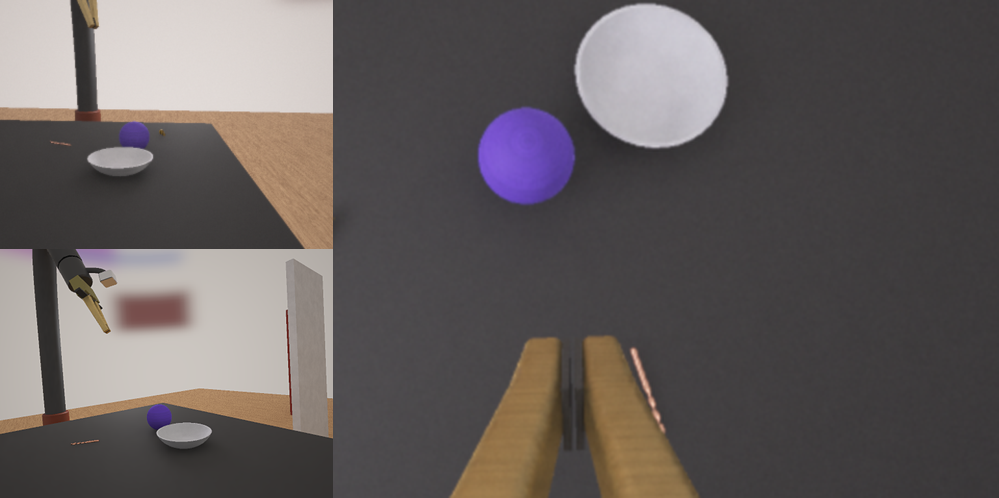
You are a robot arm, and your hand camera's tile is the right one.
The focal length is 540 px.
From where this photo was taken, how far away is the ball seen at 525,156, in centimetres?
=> 33.0 centimetres.
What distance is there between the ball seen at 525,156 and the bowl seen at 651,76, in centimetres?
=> 14.6 centimetres.
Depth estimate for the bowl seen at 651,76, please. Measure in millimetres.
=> 426 millimetres.
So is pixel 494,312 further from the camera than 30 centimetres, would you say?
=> Yes.
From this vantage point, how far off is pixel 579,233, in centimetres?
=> 39.9 centimetres.
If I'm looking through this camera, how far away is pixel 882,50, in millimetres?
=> 487 millimetres.
